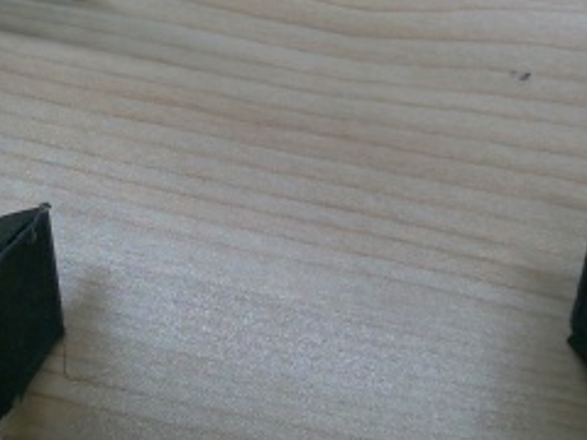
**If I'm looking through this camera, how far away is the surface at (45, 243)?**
Somewhere near 0.077m.

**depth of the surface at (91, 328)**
0.097m or so.

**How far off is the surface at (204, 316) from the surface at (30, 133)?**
~0.057m

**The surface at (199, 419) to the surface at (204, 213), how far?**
roughly 0.038m

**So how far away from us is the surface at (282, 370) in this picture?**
I'd say 0.096m.

